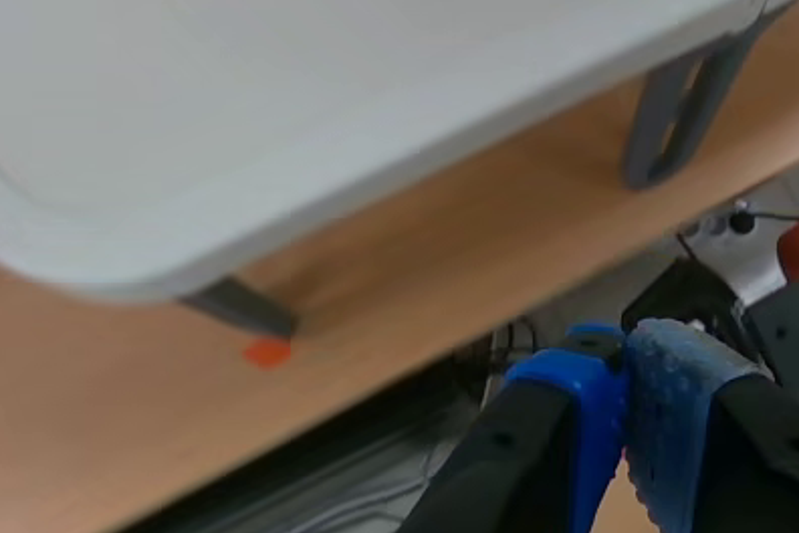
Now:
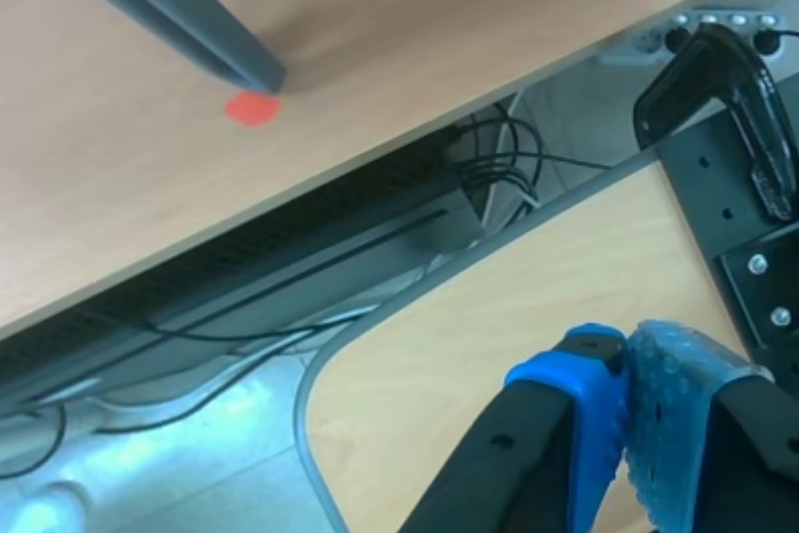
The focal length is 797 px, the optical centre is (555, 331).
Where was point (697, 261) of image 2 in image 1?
hidden
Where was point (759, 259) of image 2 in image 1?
hidden
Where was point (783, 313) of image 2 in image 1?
hidden
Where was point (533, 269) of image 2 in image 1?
hidden
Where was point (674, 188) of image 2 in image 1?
hidden
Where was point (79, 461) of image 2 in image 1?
out of view
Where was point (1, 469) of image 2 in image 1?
out of view
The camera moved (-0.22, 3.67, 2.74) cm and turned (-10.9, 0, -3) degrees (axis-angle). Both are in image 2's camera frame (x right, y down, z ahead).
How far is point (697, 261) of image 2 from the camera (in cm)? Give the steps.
Same point in image 1: hidden, so can't triangulate
Depth ~ 42.9 cm
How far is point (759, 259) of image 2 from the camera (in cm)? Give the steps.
Same point in image 1: hidden, so can't triangulate
Depth ~ 41.0 cm
